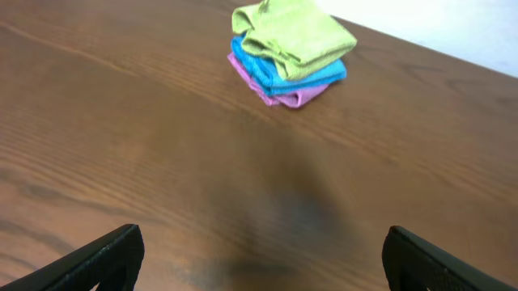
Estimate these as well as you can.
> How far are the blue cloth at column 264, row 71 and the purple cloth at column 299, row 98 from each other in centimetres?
Roughly 6.1 centimeters in a straight line.
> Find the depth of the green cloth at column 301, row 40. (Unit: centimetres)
That's 34.6 centimeters.
